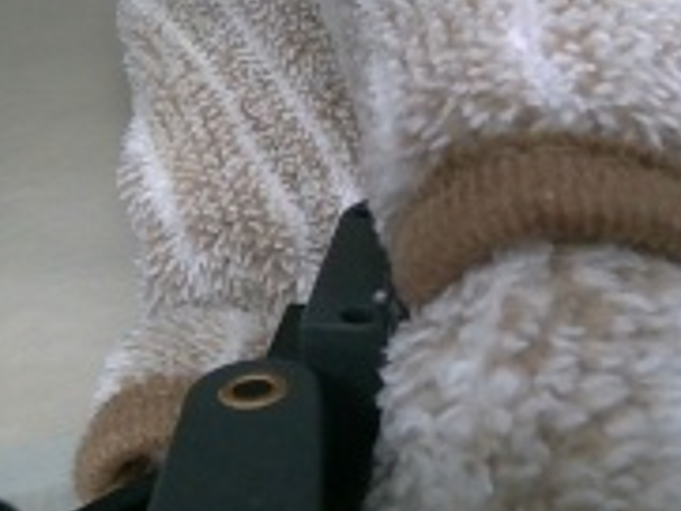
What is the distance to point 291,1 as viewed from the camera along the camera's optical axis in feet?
0.364

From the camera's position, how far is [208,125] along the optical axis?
4.40 inches

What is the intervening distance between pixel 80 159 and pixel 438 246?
86mm

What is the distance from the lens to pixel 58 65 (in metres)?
0.156

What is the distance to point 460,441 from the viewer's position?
0.066m

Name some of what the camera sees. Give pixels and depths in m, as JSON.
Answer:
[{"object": "striped fuzzy cloth", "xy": [513, 31], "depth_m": 0.078}]

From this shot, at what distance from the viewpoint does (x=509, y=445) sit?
0.212 feet

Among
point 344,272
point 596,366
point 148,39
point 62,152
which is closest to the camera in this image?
point 596,366

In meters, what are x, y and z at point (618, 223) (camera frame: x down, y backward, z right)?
(-0.003, -0.070, 0.025)

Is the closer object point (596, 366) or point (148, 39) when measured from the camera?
point (596, 366)

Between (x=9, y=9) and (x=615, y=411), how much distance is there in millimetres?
145

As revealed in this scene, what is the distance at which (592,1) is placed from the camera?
78 mm

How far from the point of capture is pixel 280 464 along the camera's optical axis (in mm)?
64

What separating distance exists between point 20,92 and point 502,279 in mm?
112

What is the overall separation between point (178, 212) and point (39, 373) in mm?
34

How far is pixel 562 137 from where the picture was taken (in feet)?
0.240

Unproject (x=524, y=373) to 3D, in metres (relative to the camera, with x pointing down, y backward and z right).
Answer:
(0.010, -0.067, 0.015)

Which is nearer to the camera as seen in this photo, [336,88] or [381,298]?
[381,298]
